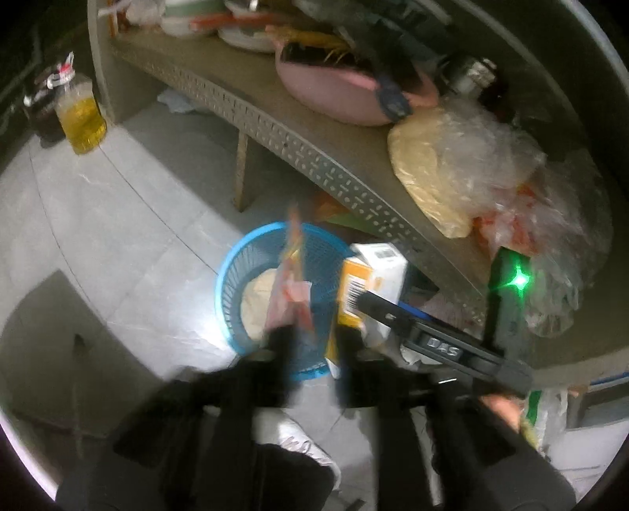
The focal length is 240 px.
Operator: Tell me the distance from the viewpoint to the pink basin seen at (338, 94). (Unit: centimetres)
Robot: Around 25.2 cm
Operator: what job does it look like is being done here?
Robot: probably putting items into or taking them out of a basket
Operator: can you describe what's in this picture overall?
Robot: it's a wide-angle view looking down at a grey tiled floor and a shelf with bowls, a pink basin and plastic bags on it. a blue basket with a few things in it sits below the shelf, and a bottle of yellow liquid stands off to the left. black gripper parts and a device with a green light are in the foreground.
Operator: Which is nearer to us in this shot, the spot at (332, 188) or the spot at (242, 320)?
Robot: The spot at (332, 188)
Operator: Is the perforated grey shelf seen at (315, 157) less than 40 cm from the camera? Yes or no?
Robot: Yes
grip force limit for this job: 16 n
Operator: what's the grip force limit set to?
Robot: 16 n
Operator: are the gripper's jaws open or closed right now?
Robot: they look open, with a gap between the two dark fingers.
